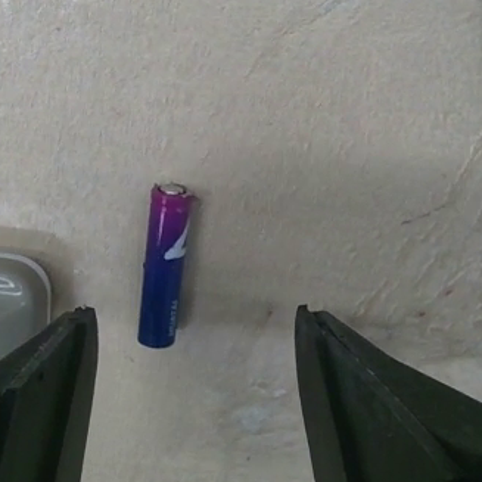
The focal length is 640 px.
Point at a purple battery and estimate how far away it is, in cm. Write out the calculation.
Location: (168, 195)
Edge pixels: (157, 346), (174, 185)
Apparent size = √((174 - 157)² + (346 - 185)²) = 162 px
True size ≈ 4.3 cm
Distance = focal length × true size / apparent size = 640 × 4.3 / 162 = 17.0 cm
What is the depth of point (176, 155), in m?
0.16
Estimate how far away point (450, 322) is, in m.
0.17
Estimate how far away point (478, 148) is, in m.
0.16
